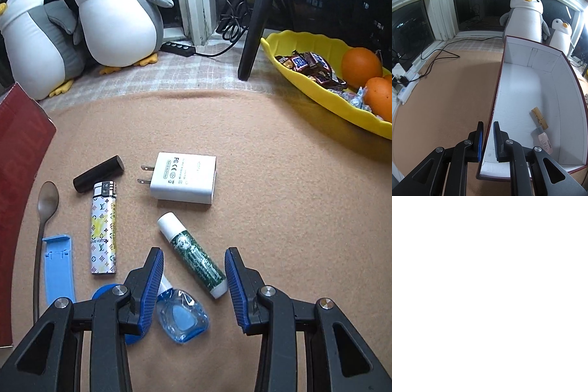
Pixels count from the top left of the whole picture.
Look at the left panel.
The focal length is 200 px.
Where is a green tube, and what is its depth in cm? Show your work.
Position in the image: (192, 255)
Opposite edges: (183, 263), (202, 247)
Apparent size = √((202 − 183)² + (263 − 247)²) = 25 px
Real size ≈ 1.7 cm
Depth = focal length × real size / apparent size = 200 × 1.7 / 25 = 13.6 cm
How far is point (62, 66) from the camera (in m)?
0.233
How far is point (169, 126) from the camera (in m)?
0.197
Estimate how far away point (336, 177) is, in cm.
15.6
